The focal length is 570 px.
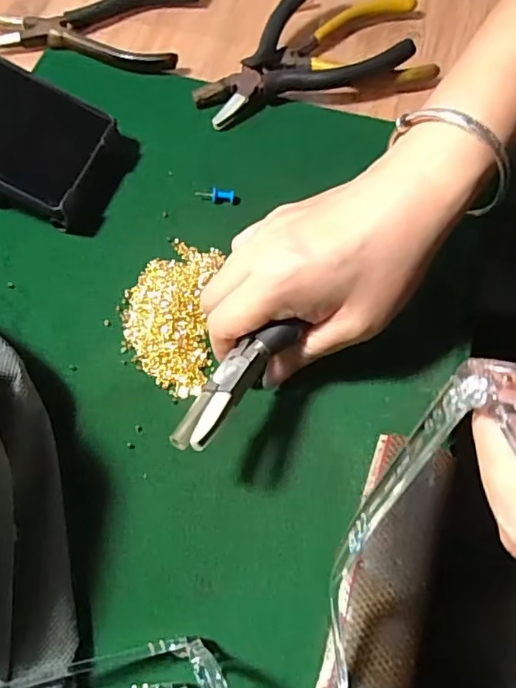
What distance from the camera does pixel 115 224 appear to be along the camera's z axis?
0.325m

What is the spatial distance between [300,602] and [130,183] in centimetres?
24.4

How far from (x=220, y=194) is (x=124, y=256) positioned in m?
0.067

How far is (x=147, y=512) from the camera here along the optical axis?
0.258 meters

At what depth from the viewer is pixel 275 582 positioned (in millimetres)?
248

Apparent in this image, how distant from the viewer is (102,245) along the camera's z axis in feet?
1.046

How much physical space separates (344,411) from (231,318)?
7.7 centimetres

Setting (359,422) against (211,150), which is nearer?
(359,422)

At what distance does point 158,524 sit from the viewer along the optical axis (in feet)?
0.840

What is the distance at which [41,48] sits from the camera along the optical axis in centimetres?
38.4

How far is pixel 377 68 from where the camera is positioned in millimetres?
362

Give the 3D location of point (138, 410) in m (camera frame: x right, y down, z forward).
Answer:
(-0.061, 0.033, 0.277)

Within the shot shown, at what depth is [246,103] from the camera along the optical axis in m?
0.354

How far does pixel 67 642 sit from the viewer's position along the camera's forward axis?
21.9cm

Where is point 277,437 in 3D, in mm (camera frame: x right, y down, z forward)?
(8, 45, 275)

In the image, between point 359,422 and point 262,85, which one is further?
point 262,85

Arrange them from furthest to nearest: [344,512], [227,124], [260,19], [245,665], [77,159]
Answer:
[260,19] → [227,124] → [77,159] → [344,512] → [245,665]

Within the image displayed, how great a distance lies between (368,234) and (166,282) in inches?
4.54

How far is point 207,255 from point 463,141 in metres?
0.136

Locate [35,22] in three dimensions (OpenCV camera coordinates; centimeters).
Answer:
(-15.6, -22.2, 38.3)

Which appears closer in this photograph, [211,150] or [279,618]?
[279,618]

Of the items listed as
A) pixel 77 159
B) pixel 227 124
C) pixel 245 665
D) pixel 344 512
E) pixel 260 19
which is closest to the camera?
pixel 245 665

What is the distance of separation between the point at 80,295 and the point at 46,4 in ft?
0.830
